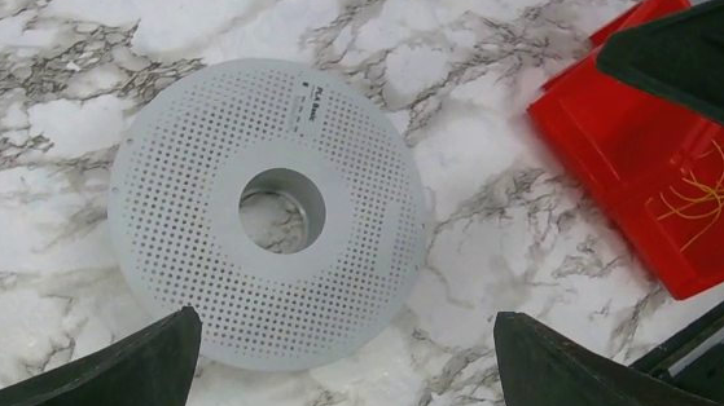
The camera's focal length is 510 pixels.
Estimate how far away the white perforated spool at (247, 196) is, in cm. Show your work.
Actual size ~ 19.8 cm
Endpoints: (140, 113), (396, 313)
Apparent size = sqrt((396 - 140)**2 + (313 - 113)**2) = 325 px
Depth = focal length * actual size / apparent size = 510 * 19.8 / 325 = 31.1 cm
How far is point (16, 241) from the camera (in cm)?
32.2
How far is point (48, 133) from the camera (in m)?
0.335
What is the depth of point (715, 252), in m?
0.490
